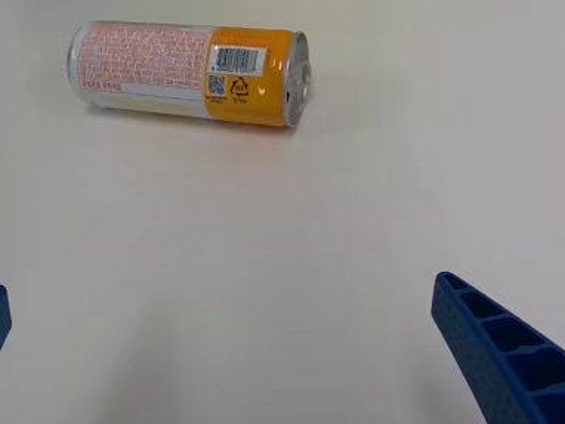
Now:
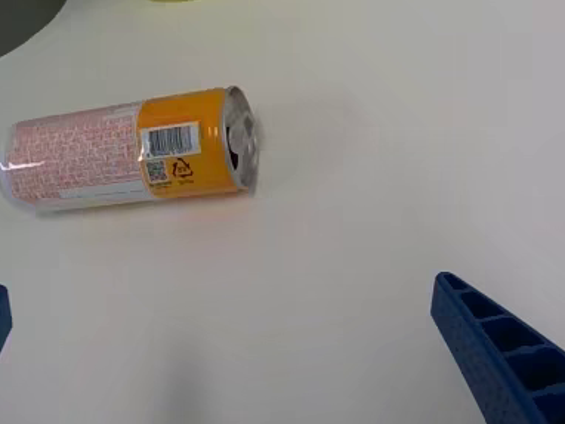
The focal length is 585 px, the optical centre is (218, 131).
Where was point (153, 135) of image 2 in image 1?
[222, 52]
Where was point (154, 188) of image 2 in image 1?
[209, 100]
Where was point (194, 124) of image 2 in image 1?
[262, 51]
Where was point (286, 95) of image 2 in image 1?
[341, 67]
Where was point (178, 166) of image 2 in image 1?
[237, 84]
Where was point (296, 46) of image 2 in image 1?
[359, 33]
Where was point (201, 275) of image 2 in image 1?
[230, 187]
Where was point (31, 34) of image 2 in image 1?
out of view
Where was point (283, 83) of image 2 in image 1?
[340, 58]
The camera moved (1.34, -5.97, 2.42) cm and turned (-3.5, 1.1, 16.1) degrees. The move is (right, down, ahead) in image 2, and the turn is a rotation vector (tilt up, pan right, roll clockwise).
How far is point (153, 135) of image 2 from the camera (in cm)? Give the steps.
Match in image 1: (222, 52)
Lens distortion: small
With the camera's turn undone = (222, 52) rotated by (3.5, -1.1, -16.1) degrees = (184, 19)
Shift in y = 19 − 135 = -116 px
Pixels from centre = 19 − 131 = -112 px
Depth = (focal length × move down − pixels from centre × move ahead) / shift = (585 × (-5.97) − (-112) × 2.42) / (-116) = (-3492.45 − (-271.04)) / (-116) = -3221.41 / (-116) = 27.8 cm
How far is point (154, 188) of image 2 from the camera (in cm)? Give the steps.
Match in image 1: (209, 100)
Lens distortion: small
With the camera's turn undone = (209, 100) rotated by (3.5, -1.1, -16.1) degrees = (185, 70)
Shift in y = 70 − 188 = -118 px
Pixels from centre = 70 − 131 = -61 px
Depth = (focal length × move down − pixels from centre × move ahead) / shift = (585 × (-5.97) − (-61) × 2.42) / (-118) = (-3492.45 − (-147.62)) / (-118) = -3344.83 / (-118) = 28.3 cm
